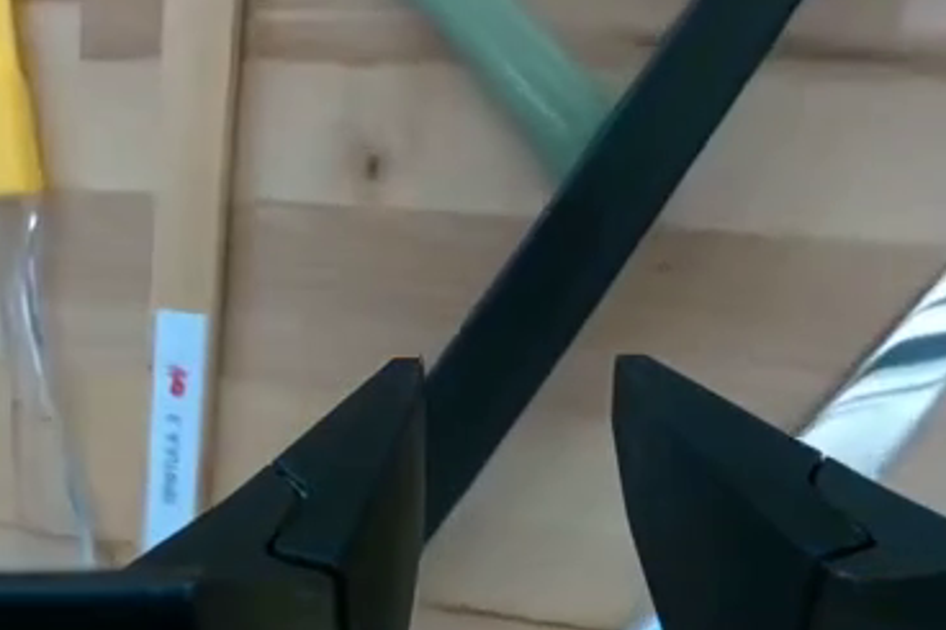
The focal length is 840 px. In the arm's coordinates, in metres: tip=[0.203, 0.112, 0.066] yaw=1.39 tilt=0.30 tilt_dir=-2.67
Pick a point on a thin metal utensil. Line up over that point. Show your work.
Thin metal utensil: at (867, 420)
Spot straight below the gripper: (566, 308)
Offset right in the image ≈ 0.064 m
Offset up in the image ≈ -0.024 m
Image right, in the arm's axes = (cos(yaw), sin(yaw)) = (cos(1.39), sin(1.39)) = (0.180, 0.984)
Image up, in the arm's axes = (-sin(yaw), cos(yaw)) = (-0.984, 0.180)
Move = offset right · image right + offset up · image up = 0.064 · (0.180, 0.984) + (-0.024) · (-0.984, 0.180) = (0.035, 0.059) m
Goal = tip + move = (0.203, 0.112) + (0.035, 0.059) = (0.238, 0.171) m
Length of the move = √(0.035² + 0.059²) = 0.069 m
Lined up to begin with (within 0.02 m)? 0.069 ≥ 0.02, so no
